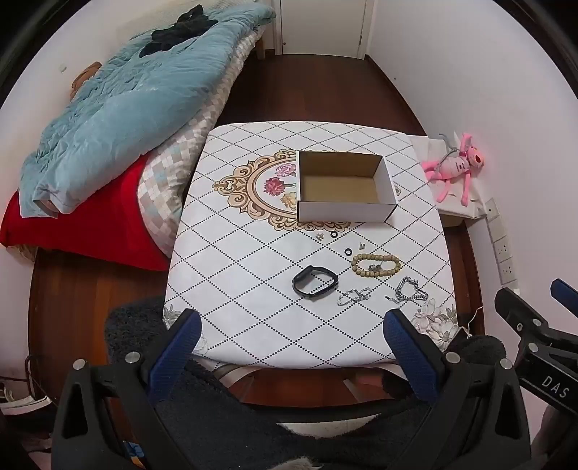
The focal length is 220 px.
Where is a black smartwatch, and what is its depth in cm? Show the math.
Position in the image: (307, 270)
Edges: (295, 291), (331, 271)
Apparent size = √((331 - 295)² + (291 - 271)²) = 41 px
Actual size ≈ 7.2 cm
Distance = focal length · actual size / apparent size = 220 · 7.2 / 41 = 38.6 cm
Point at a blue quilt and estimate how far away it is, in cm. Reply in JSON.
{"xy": [137, 102], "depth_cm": 37.3}
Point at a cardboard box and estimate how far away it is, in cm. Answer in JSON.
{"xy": [340, 186], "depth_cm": 45.1}
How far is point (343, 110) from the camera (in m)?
1.240
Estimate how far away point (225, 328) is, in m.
0.349
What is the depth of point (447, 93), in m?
0.728
